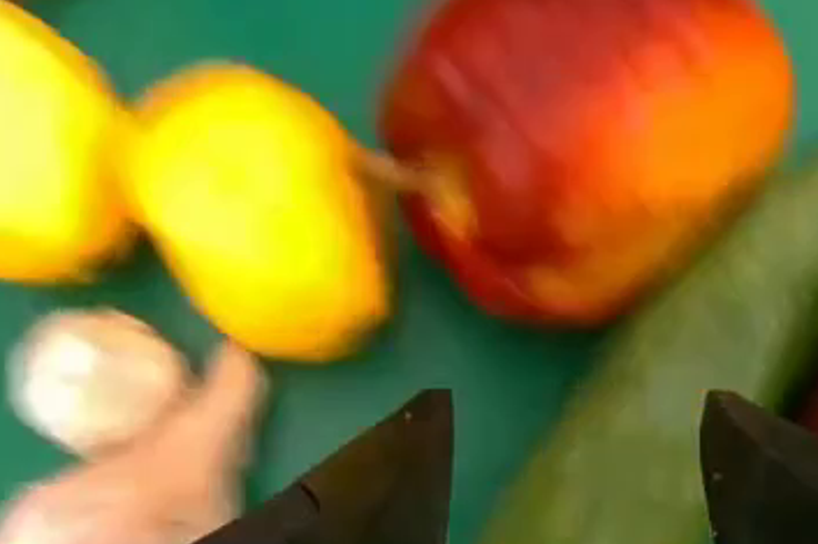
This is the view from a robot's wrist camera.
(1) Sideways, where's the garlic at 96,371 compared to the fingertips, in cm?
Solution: 9.2 cm to the left
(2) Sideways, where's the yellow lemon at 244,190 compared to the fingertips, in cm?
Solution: 6.2 cm to the left
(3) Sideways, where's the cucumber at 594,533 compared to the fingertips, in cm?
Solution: 0.5 cm to the right
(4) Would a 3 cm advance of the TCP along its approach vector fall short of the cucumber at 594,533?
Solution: no
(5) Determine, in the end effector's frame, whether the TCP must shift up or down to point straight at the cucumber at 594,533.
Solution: down
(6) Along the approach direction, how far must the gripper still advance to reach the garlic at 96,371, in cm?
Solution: 3.7 cm
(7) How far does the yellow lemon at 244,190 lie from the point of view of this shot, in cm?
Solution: 14.6 cm
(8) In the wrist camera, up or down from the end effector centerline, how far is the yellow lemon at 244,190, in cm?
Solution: 2.5 cm up
